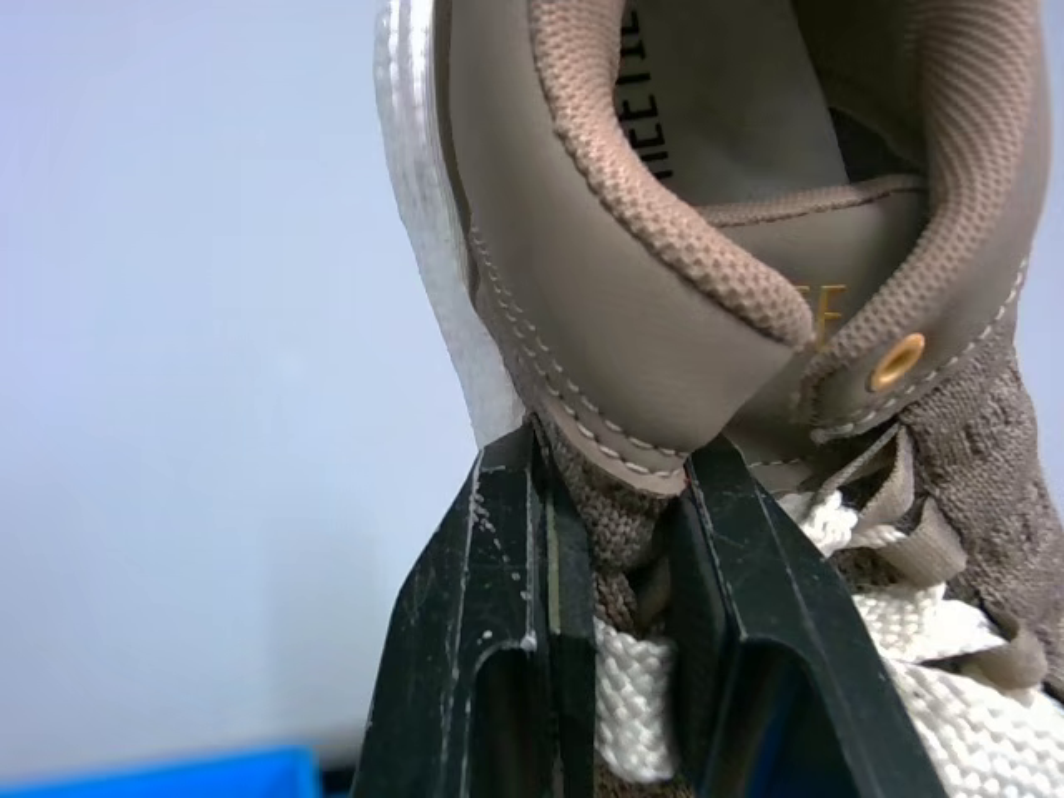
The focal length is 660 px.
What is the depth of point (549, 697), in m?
0.061
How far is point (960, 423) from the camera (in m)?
0.081
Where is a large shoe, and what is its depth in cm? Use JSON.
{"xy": [582, 203], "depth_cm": 6.1}
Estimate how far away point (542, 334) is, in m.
0.067
